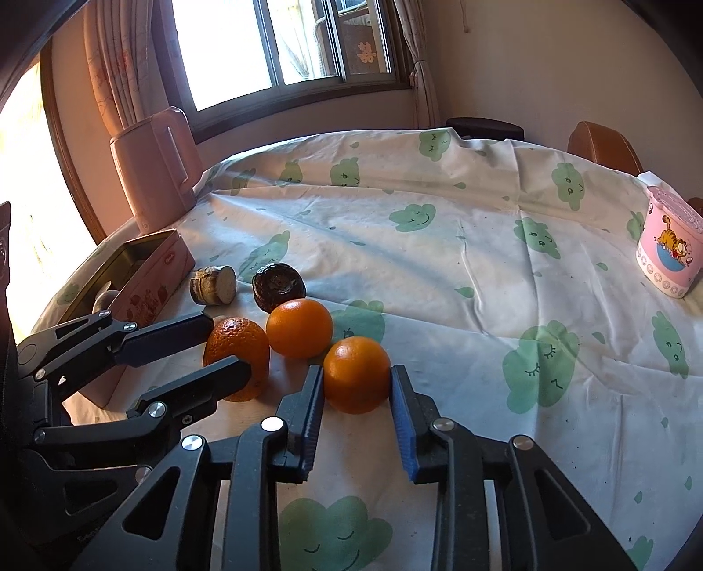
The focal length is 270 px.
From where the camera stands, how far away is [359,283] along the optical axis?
19.7 centimetres

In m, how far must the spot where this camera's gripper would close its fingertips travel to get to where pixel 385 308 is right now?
0.061

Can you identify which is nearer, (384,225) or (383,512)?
(383,512)

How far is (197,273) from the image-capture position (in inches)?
7.69

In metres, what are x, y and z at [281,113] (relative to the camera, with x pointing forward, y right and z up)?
(1.124, -0.384, 0.989)

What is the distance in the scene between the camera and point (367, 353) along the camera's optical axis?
0.115 meters

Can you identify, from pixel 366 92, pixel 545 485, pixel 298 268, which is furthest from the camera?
pixel 366 92

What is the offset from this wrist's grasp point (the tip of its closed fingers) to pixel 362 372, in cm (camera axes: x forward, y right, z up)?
(-2.0, 0.2, 0.8)

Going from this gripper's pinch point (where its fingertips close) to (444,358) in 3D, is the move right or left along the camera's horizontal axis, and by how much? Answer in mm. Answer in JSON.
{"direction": "right", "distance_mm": 49}

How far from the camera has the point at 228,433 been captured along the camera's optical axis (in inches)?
5.04

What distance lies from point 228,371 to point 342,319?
8.7cm

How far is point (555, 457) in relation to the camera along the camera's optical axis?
8.8 centimetres

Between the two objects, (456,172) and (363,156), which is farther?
(363,156)

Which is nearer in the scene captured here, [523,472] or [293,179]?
[523,472]

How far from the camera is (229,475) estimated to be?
63 millimetres

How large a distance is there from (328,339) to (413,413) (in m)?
0.078

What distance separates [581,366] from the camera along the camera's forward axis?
0.114 metres

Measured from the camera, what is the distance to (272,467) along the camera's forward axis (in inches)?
2.52

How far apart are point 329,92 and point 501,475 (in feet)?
5.807

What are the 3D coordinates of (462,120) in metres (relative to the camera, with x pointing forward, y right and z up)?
(1.568, 0.805, 1.371)

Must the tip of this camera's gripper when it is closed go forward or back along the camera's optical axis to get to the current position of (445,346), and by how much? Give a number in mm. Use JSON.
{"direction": "forward", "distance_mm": 19}

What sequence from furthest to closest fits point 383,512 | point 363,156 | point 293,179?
point 293,179 > point 363,156 > point 383,512

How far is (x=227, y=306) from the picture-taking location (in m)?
0.204

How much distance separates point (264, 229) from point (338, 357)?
215mm

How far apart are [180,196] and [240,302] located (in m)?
0.356

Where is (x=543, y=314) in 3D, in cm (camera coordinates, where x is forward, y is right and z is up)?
(14.2, 12.1, -0.7)

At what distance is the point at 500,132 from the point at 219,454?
6.534ft
